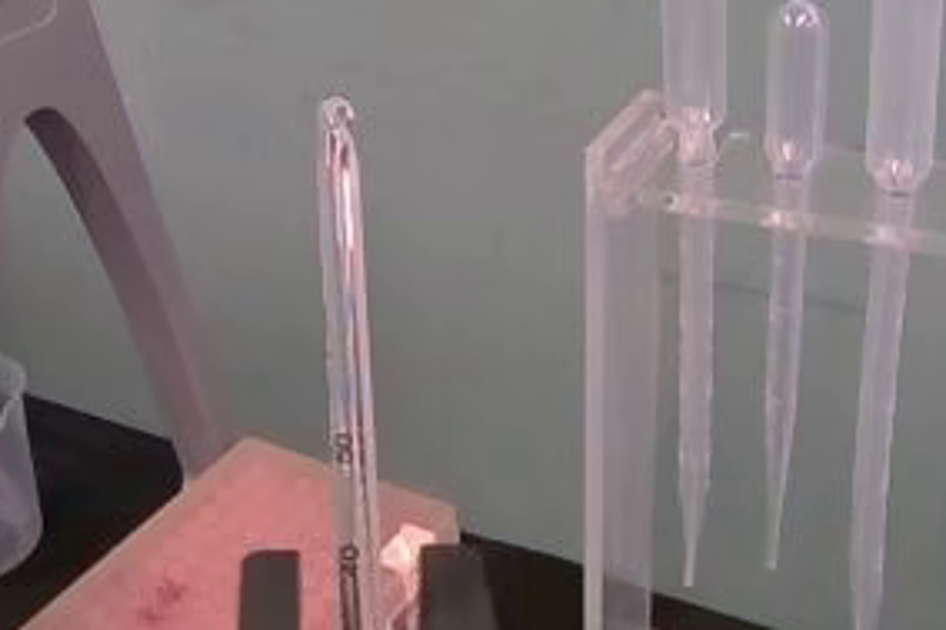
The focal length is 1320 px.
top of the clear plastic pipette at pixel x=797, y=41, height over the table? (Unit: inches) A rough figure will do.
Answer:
Its top is 9 inches up.
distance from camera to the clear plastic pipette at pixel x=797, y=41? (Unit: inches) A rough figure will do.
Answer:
The depth is 12 inches.
